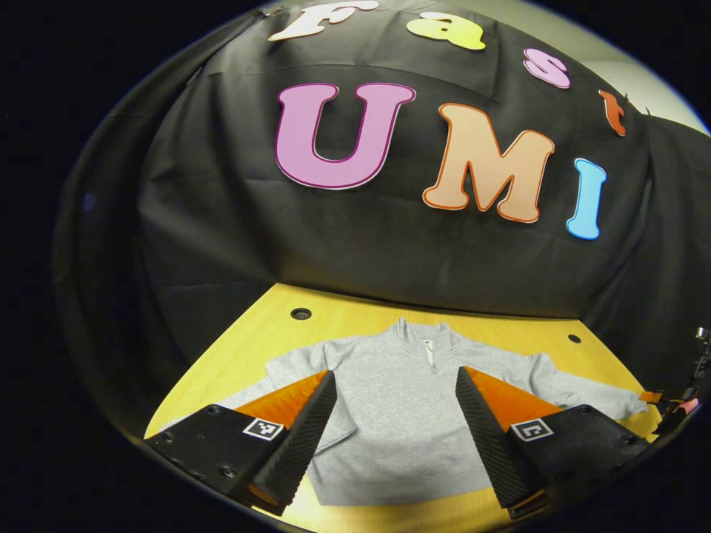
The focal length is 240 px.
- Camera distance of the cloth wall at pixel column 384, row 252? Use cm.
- 56.9 cm
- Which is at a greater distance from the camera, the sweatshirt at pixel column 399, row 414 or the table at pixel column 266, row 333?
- the table
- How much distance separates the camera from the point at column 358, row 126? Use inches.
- 17.3 in
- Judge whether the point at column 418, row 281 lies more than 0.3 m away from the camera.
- yep
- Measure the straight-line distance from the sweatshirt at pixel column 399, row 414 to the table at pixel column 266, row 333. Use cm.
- 32.9 cm
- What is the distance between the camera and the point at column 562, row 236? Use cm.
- 44.1 cm
